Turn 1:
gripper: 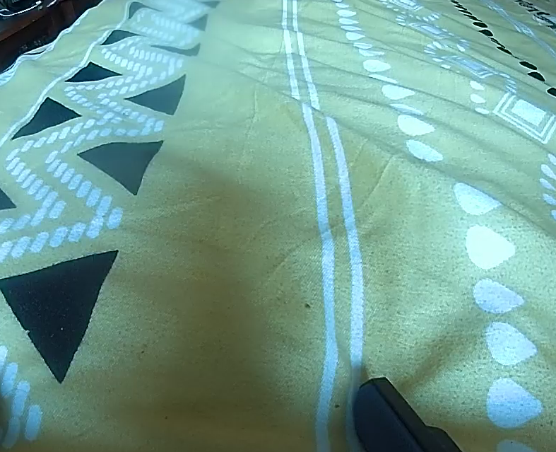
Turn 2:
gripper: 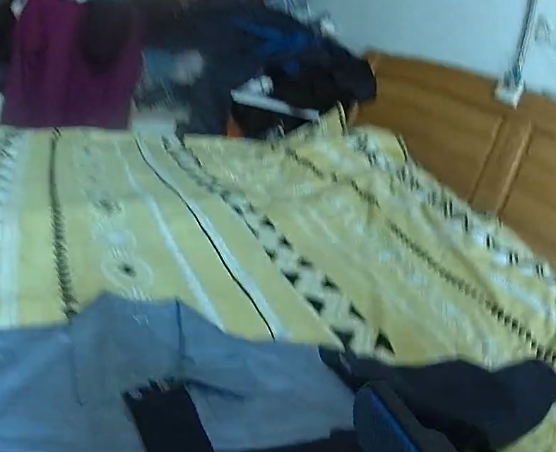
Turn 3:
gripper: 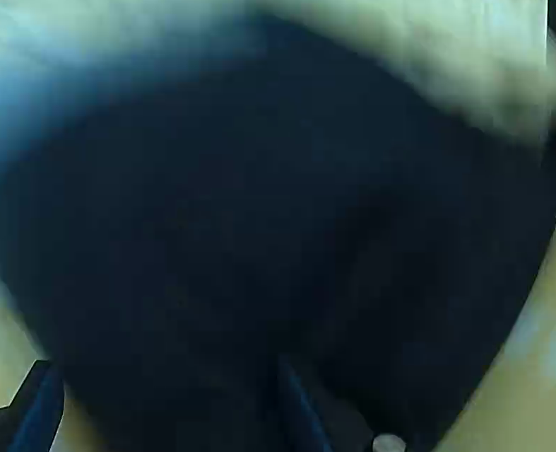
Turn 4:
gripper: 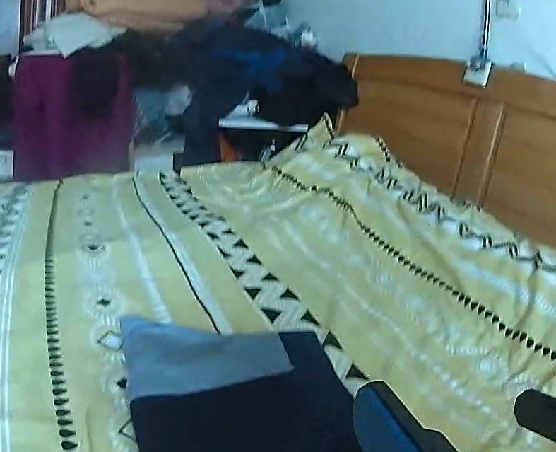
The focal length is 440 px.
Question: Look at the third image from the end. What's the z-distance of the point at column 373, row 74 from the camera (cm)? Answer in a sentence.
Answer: The z-distance from the camera to the point at column 373, row 74 is 162.8 cm.

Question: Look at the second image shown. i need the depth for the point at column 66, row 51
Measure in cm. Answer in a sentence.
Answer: Judging by eye, the point at column 66, row 51 is 126.9 cm from the camera.

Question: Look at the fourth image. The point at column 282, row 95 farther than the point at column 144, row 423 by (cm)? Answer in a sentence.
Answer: Along the optical axis, the point at column 282, row 95 is offset behind the point at column 144, row 423 by 115.4 cm.

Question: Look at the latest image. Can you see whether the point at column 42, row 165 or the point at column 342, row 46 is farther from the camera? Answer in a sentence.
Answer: From the camera's viewpoint, the farther of the point at column 42, row 165 and the point at column 342, row 46 is the point at column 342, row 46.

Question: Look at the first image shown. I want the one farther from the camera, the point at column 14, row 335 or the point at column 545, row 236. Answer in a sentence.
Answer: Out of the point at column 14, row 335 and the point at column 545, row 236, the one further from the camera is the point at column 545, row 236.

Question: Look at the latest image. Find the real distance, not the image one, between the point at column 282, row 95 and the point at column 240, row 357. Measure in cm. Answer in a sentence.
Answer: The distance separating the point at column 282, row 95 and the point at column 240, row 357 is roughly 121.9 cm.

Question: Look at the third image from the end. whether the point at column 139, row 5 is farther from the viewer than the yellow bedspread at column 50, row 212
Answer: yes

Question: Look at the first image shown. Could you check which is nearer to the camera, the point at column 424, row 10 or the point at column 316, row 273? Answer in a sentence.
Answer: The point at column 424, row 10 and the point at column 316, row 273 differ in depth, and the closer of them is the point at column 316, row 273.

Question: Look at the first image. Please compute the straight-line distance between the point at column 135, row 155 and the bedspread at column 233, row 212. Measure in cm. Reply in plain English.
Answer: Straight-line distance, the point at column 135, row 155 to the bedspread at column 233, row 212: 4.3 cm.

